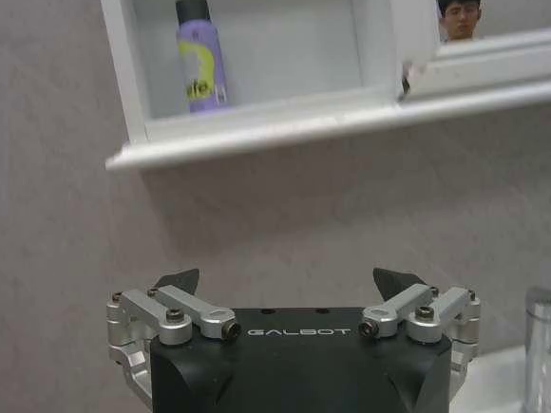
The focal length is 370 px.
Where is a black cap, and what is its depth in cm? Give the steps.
Pixel: (193, 7)
Opposite edges: (177, 11), (207, 6)
Span in the image = √((207 − 177)² + (11 − 6)²) = 30 px
Actual span ≈ 3.1 cm
Distance from the camera = focal length × actual span ÷ span in the image = 370 × 3.1 ÷ 30 = 38.2 cm
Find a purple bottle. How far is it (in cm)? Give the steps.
Pixel: (197, 33)
Opposite edges: (181, 56), (220, 50)
Span in the image = √((220 − 181)² + (56 − 50)²) = 39 px
Actual span ≈ 4.1 cm
Distance from the camera = focal length × actual span ÷ span in the image = 370 × 4.1 ÷ 39 = 38.9 cm
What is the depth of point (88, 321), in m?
0.466
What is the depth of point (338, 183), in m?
0.488
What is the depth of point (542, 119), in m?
0.519
